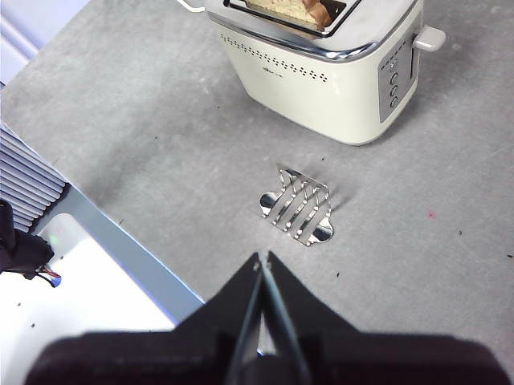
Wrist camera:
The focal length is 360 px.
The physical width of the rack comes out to 0.097 metres.
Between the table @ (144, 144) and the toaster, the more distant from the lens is the table.
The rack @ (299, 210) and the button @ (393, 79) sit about 0.198 metres from each other.
